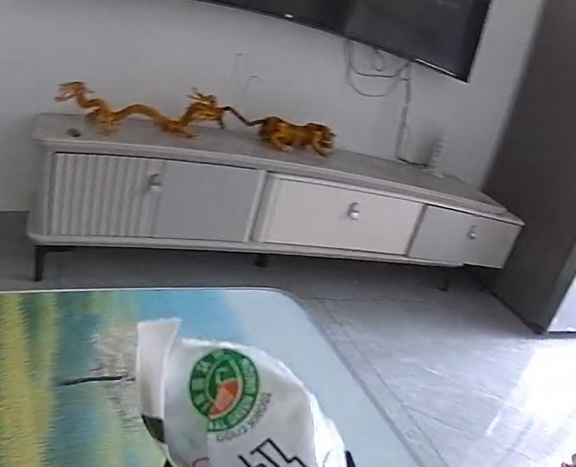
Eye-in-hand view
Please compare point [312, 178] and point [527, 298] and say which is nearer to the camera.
point [312, 178]
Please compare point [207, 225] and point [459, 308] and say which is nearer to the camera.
point [207, 225]
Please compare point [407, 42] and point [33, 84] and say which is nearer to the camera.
point [33, 84]
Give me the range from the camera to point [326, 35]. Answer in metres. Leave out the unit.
1.60
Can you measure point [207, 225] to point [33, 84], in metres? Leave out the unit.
0.68
